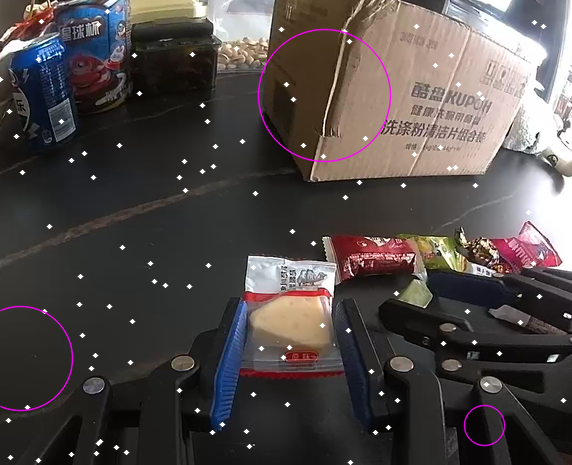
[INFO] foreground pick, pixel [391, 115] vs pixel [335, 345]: Pixel [335, 345]
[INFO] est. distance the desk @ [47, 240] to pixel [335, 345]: 20.3 cm
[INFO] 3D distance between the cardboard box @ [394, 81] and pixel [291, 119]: 9.7 cm
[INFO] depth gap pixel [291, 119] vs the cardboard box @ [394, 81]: 6.8 cm
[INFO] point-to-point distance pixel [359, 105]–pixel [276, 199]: 9.2 cm
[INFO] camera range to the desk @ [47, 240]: 17.1 cm
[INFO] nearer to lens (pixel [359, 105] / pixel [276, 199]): Pixel [359, 105]
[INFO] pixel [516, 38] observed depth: 121.7 cm
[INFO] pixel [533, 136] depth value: 37.3 cm
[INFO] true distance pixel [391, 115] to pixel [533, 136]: 39.0 cm
